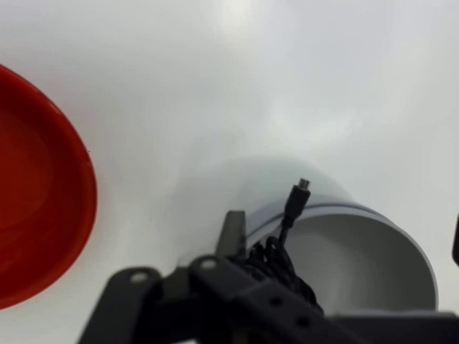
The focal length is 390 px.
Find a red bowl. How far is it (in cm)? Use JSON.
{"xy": [4, 186], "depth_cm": 27.2}
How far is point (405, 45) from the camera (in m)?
0.32
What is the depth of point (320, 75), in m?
0.31
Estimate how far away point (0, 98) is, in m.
0.24
